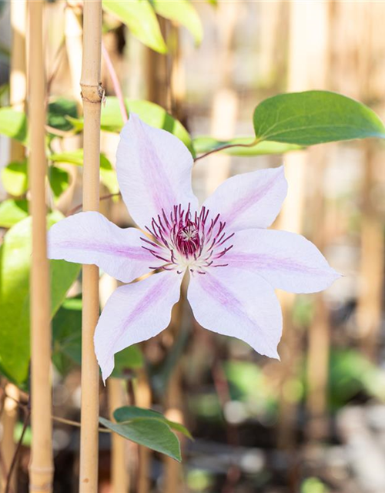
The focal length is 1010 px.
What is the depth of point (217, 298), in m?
0.460
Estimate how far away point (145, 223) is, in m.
0.478
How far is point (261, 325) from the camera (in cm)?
44.8
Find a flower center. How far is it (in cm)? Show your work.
Pixel: (188, 240)
Edge pixels: (142, 237), (232, 245)
Size in the image = √((232 − 142)² + (245 − 237)²) = 90 px
Physical size ≈ 4.2 cm
Depth = focal length × physical size / size in the image = 1010 × 4.2 / 90 = 47.1 cm
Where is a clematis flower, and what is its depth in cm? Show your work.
Pixel: (189, 249)
Edge pixels: (62, 219), (328, 284)
Size in the image = √((328 − 62)² + (284 − 219)²) = 274 px
Physical size ≈ 12.6 cm
Depth = focal length × physical size / size in the image = 1010 × 12.6 / 274 = 46.4 cm
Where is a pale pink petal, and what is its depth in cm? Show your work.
Pixel: (282, 259)
Edge pixels: (231, 241), (337, 278)
Size in the image = √((337 − 231)² + (278 − 241)²) = 112 px
Physical size ≈ 5.1 cm
Depth = focal length × physical size / size in the image = 1010 × 5.1 / 112 = 46.0 cm
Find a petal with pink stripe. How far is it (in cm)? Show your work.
Pixel: (152, 171)
Edge pixels: (133, 113), (166, 213)
Size in the image = √((166 − 133)² + (213 − 113)²) = 105 px
Physical size ≈ 4.9 cm
Depth = focal length × physical size / size in the image = 1010 × 4.9 / 105 = 47.1 cm
